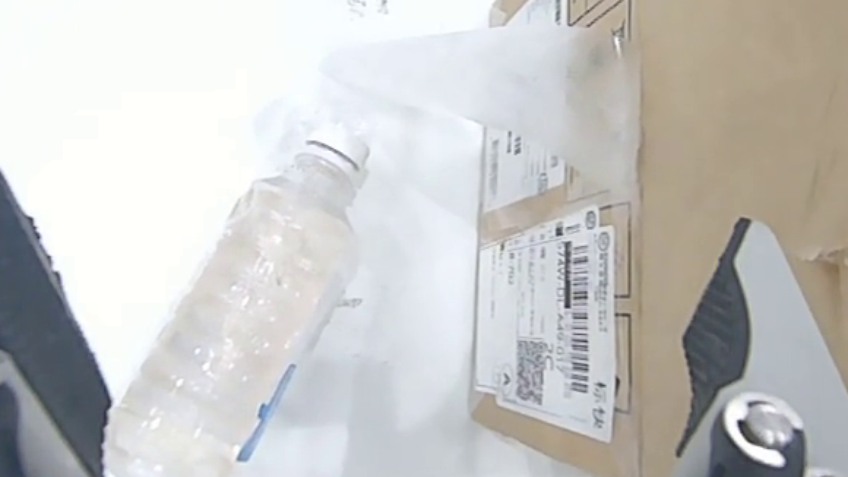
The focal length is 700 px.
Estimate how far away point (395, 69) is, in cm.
39.0
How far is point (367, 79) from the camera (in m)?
0.386
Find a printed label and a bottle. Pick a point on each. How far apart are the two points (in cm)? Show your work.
Printed label: at (549, 284), depth ≈ 28.4 cm
Bottle: at (217, 370), depth ≈ 31.1 cm
Difference across the image ≈ 14.8 cm
Depth difference = 31.1 - 28.4 = 2.7 cm
Straight-line distance = sqrt(difference across the image^2 + depth difference^2) = sqrt(14.8^2 + 2.7^2) = 15.0 cm
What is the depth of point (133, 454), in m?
0.309
